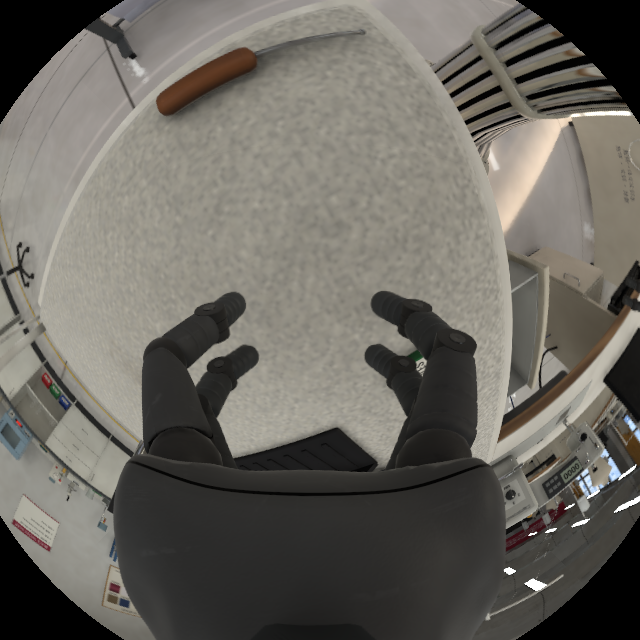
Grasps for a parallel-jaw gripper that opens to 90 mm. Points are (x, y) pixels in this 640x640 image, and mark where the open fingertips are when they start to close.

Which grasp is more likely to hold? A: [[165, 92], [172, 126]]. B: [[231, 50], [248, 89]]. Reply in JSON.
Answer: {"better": "B", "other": "off_balance"}

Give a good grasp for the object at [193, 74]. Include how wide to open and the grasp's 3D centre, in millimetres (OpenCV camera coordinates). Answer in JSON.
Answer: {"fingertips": [[207, 59], [215, 108]], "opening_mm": 56, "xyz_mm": [-79, -172, 83]}

